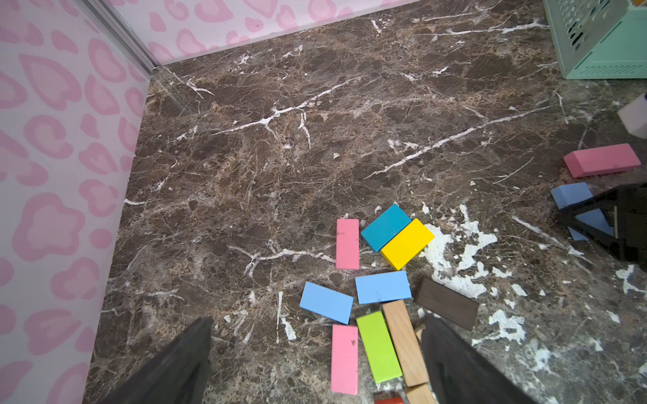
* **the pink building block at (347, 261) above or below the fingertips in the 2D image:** above
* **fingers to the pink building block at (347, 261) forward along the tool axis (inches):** 6
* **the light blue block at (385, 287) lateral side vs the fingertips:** right
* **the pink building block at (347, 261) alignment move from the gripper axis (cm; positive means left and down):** [-4, 10]
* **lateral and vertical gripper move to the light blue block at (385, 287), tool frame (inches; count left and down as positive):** [-3, 5]
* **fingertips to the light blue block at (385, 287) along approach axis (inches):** 5
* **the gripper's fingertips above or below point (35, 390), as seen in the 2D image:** above
